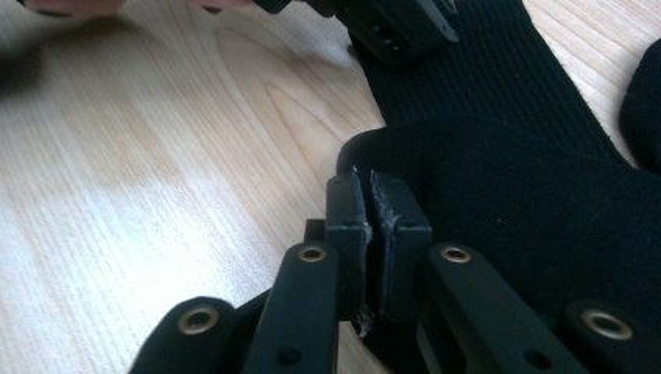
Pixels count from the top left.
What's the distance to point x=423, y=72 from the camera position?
About 13.2 centimeters
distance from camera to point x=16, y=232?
About 11.4 centimeters
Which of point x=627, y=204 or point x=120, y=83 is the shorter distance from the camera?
Point x=627, y=204
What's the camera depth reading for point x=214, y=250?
About 11.1 centimeters
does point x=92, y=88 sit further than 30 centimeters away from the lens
No
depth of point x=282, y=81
About 13.7 centimeters
